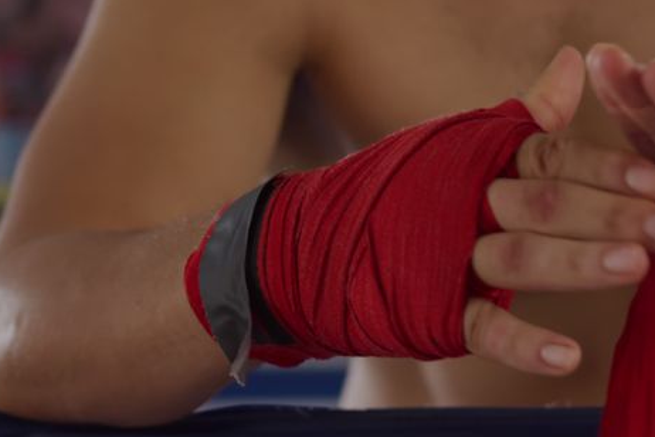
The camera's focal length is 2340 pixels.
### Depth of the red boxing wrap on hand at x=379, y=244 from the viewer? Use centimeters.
93.6 centimeters

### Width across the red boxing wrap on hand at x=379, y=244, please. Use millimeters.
94 millimeters

